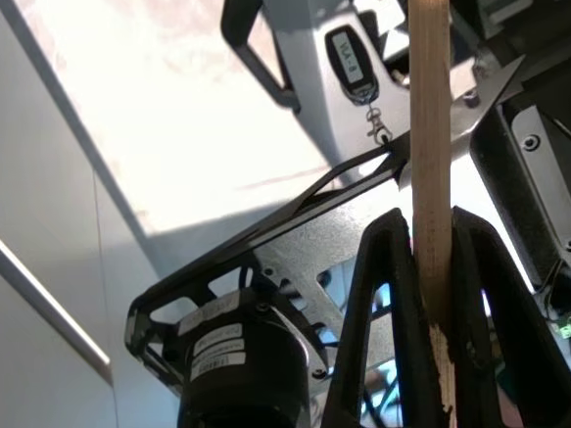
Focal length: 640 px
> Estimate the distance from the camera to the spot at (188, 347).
approximately 45.4 cm
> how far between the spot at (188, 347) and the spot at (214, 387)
approximately 6.2 cm
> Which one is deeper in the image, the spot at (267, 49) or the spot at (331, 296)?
the spot at (267, 49)
